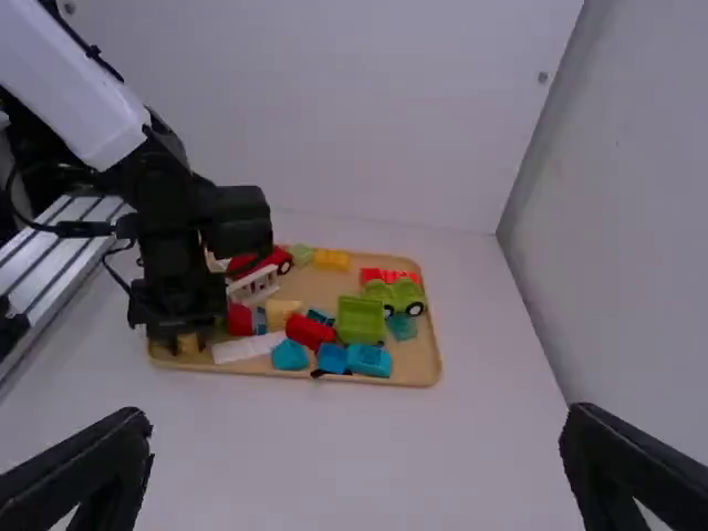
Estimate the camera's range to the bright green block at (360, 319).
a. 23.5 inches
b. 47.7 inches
a
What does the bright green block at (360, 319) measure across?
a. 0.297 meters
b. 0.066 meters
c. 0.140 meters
b
